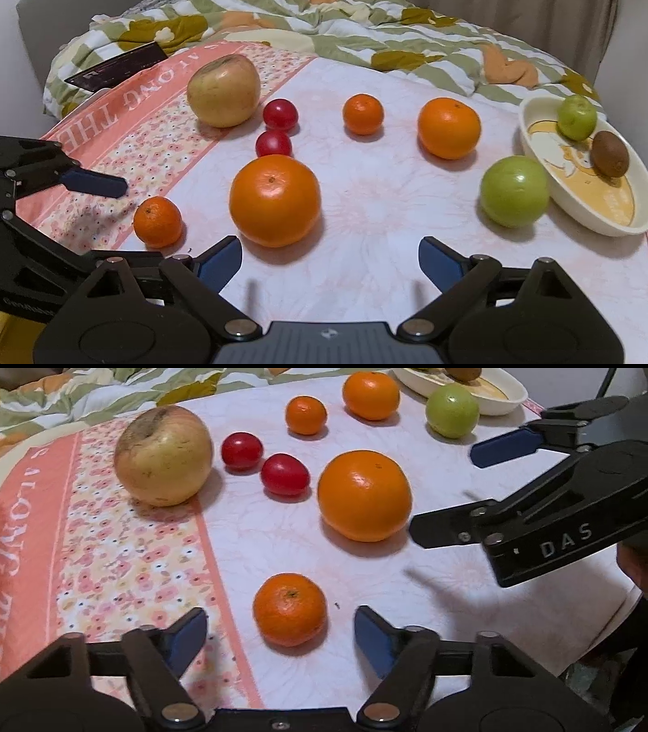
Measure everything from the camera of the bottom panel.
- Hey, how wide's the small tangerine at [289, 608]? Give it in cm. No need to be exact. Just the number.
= 4
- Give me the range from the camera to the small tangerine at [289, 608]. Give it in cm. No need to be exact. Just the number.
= 15
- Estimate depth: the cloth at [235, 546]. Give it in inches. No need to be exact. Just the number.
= 8
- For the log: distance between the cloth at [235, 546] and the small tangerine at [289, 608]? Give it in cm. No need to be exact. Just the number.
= 7
